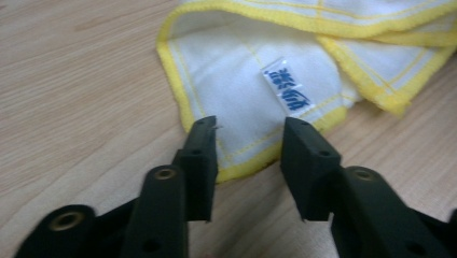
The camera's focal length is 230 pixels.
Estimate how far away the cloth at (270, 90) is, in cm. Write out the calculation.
True size ≈ 12.4 cm
Endpoints: (174, 90), (418, 90)
Size in pixels = 418 - 174 = 244 px
Distance = focal length * true size / size in pixels = 230 * 12.4 / 244 = 11.7 cm
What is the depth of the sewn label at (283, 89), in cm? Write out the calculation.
True size ≈ 1.2 cm
Endpoints: (276, 94), (297, 81)
Size in pixels = sqrt((297 - 276)^2 + (94 - 81)^2) = 25 px
Distance = focal length * true size / size in pixels = 230 * 1.2 / 25 = 11.0 cm
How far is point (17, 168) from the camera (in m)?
0.111
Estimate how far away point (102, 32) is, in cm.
15.4
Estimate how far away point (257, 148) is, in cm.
10.3
